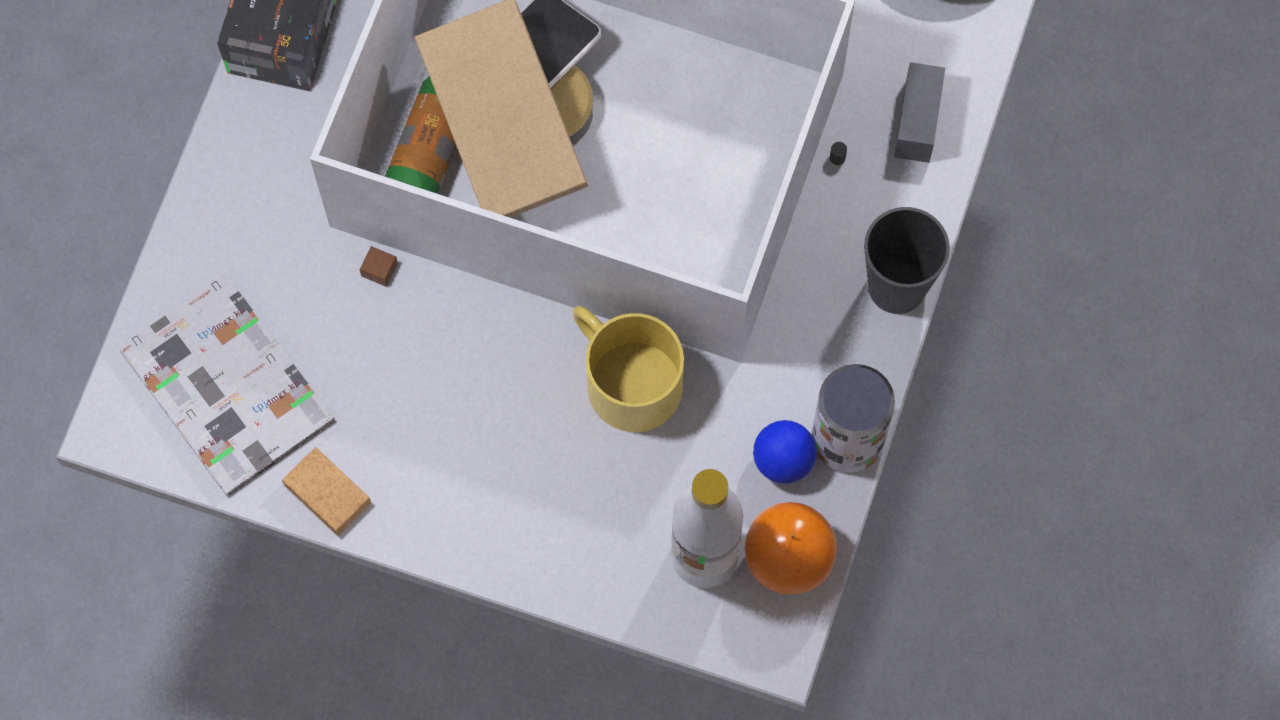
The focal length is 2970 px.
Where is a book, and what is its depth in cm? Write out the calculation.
Location: (226, 385)
Endpoints: (172, 310), (281, 458)
Span in pixels = √((281 - 172)² + (458 - 310)²) = 184 px
True span ≈ 17.4 cm
Depth = focal length · true span / span in pixels = 2970 · 17.4 / 184 = 280.9 cm
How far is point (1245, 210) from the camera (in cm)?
357.4
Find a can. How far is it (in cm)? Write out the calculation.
Location: (852, 417)
Endpoints: (816, 411), (889, 425)
Span in pixels = √((889 - 816)² + (425 - 411)²) = 74 px
True span ≈ 6.4 cm
Depth = focal length · true span / span in pixels = 2970 · 6.4 / 74 = 256.9 cm
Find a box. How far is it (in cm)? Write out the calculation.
Location: (326, 491)
Endpoints: (298, 464), (355, 518)
Span in pixels = √((355 - 298)² + (518 - 464)²) = 79 px
True span ≈ 7.2 cm
Depth = focal length · true span / span in pixels = 2970 · 7.2 / 79 = 270.7 cm
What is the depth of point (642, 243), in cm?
273.1
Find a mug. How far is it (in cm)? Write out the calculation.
Location: (632, 369)
Endpoints: (624, 314), (646, 430)
Span in pixels = √((646 - 624)² + (430 - 314)²) = 118 px
True span ≈ 10.6 cm
Depth = focal length · true span / span in pixels = 2970 · 10.6 / 118 = 266.8 cm
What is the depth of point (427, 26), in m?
2.80
